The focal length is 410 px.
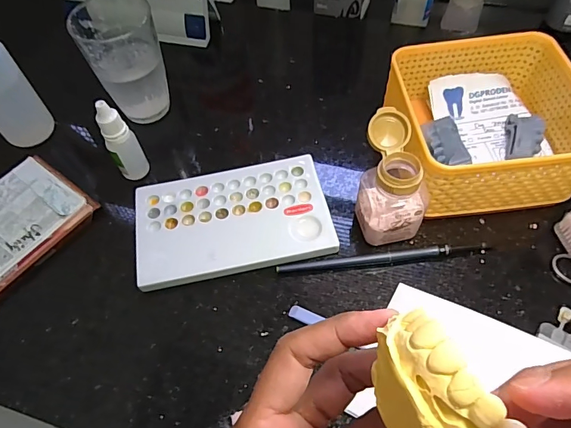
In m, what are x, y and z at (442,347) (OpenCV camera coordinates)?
(0.046, 0.040, 0.118)

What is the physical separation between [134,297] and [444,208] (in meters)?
0.25

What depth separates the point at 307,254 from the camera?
0.31m

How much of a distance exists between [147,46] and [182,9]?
11.0 centimetres

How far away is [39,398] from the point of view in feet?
0.86

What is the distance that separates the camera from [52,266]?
0.32m

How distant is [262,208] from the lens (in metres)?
0.33

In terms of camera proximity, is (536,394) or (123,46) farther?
(123,46)

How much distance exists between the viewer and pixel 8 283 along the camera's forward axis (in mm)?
307

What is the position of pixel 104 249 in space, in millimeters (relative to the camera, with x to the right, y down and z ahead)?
(-148, 30, 325)

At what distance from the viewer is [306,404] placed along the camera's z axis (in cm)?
17.3

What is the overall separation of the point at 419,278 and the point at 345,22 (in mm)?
330

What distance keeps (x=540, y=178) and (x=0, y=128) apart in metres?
0.45

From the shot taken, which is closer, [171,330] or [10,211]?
[171,330]

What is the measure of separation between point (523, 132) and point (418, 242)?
0.12 m

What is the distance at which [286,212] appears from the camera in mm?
327

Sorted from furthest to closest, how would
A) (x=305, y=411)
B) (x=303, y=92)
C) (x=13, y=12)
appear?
(x=13, y=12) → (x=303, y=92) → (x=305, y=411)

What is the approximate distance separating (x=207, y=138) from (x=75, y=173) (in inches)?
11.23

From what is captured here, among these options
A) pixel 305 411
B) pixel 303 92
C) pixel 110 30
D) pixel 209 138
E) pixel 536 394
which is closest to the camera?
pixel 536 394

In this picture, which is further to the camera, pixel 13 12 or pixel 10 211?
pixel 13 12

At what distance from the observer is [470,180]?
0.955 feet

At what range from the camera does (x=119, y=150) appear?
33.5cm

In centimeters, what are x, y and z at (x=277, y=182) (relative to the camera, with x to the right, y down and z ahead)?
(-0.7, -2.5, 34.5)
